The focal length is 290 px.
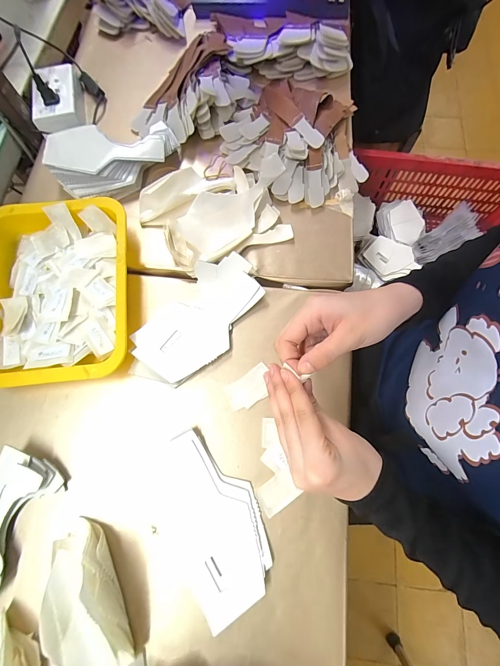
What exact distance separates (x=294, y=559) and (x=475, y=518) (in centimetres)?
19.4

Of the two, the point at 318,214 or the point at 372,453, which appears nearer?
the point at 372,453

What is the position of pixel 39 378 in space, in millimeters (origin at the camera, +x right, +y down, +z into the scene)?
(-255, 55, 353)

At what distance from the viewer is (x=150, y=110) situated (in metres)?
0.51

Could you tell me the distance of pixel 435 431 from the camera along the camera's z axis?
27.2 cm

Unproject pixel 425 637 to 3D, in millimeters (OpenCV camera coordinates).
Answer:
(513, 888, 849)

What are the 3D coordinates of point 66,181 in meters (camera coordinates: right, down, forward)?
(-0.277, -0.228, 0.438)

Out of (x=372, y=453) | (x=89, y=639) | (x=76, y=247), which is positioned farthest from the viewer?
(x=76, y=247)

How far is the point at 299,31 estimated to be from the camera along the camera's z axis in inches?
19.60

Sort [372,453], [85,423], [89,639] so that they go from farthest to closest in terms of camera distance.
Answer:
[85,423] > [89,639] > [372,453]

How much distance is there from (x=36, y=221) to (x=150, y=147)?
196 millimetres

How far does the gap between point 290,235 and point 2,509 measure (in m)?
0.50

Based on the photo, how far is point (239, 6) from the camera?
0.57 metres

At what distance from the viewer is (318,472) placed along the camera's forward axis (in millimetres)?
213

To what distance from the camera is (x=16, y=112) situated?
17.73 inches

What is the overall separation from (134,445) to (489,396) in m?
0.38

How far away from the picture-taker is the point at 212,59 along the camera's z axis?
1.569 feet

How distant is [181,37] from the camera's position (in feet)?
1.84

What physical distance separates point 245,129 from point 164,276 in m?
0.26

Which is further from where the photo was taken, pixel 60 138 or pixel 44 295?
pixel 60 138

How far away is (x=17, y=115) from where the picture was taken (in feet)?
1.49

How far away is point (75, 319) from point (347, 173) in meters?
0.46

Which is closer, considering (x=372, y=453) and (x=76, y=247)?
(x=372, y=453)
